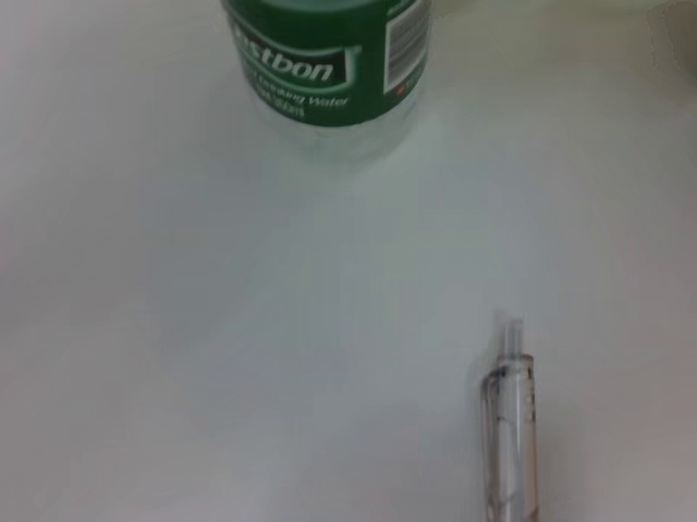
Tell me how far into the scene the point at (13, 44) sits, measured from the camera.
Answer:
approx. 24.7 cm
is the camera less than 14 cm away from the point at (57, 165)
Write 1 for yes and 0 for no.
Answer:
0
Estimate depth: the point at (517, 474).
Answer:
approx. 19.5 cm
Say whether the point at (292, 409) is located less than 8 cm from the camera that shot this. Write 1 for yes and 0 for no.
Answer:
0
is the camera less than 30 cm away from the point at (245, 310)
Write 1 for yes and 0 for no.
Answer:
1
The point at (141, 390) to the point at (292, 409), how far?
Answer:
approx. 4.8 cm
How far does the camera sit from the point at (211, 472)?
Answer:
approx. 19.9 cm
